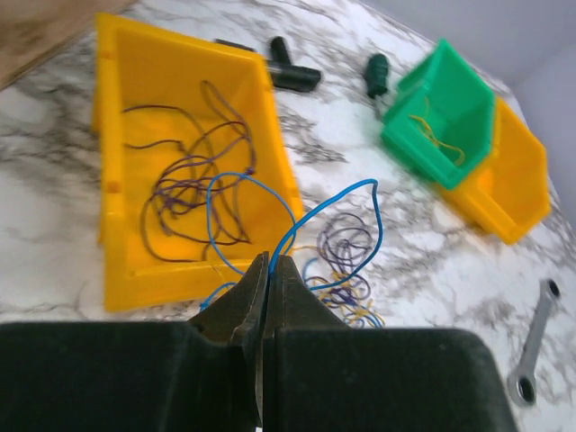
Operator: i need the depth for point <198, 296>
A: 93.5 centimeters
B: 23.3 centimeters
C: 46.7 centimeters
Robot: B
Operator: How far off is point <267, 267> from whoever took this picture?
A: 12.7 centimeters
B: 39.1 centimeters
C: 22.3 centimeters
D: 68.4 centimeters
Robot: A
Operator: How much more depth does point <324, 72> have than point <143, 297>?
A: 49.3 centimeters
B: 23.9 centimeters
Robot: B
Operator: depth from camera for point <10, 222>
A: 21.8 centimeters
B: 43.0 centimeters
Robot: A
Operator: Does point <119, 270> lie beyond 30 centimeters of the camera?
A: No
B: Yes
Robot: A
Operator: Camera-to-point <49, 303> range?
A: 10.7 centimeters
B: 21.2 centimeters
Robot: B
